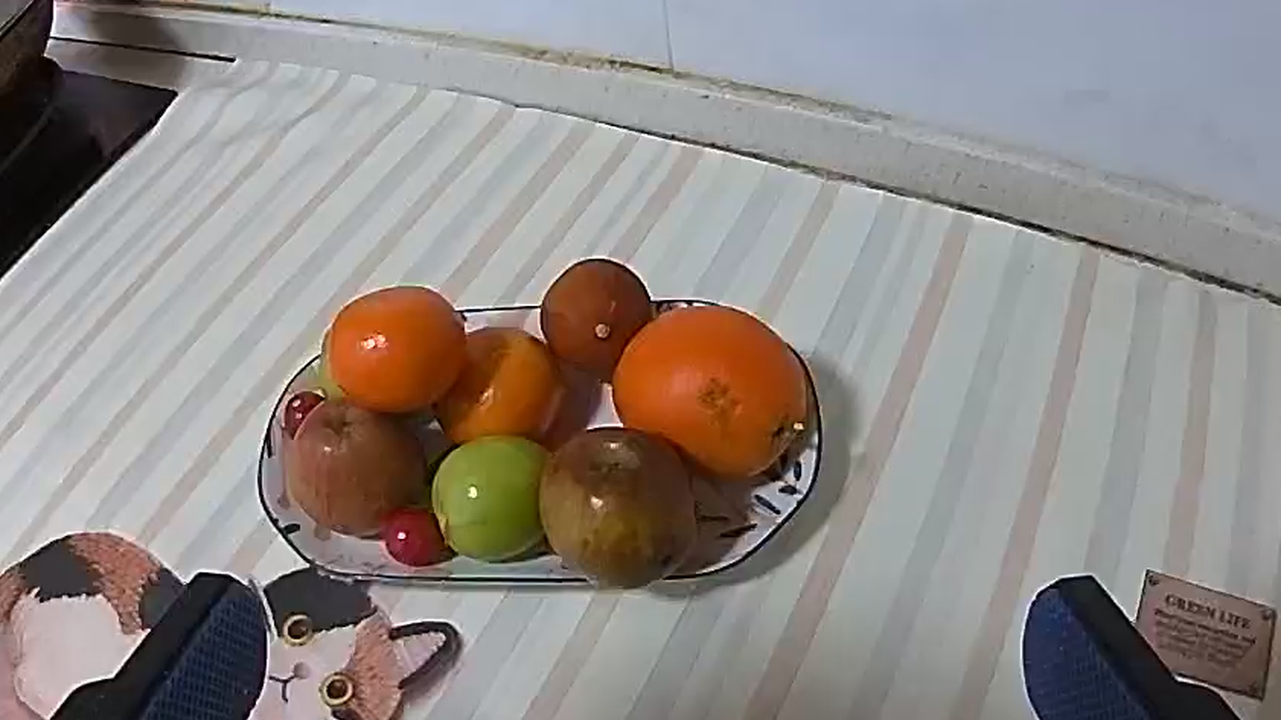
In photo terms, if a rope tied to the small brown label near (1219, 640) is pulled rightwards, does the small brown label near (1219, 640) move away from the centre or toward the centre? away from the centre
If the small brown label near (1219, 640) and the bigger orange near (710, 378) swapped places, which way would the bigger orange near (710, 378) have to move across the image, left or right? right
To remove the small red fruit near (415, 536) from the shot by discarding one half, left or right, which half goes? left
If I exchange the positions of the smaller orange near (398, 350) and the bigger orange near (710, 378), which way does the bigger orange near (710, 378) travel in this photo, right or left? left
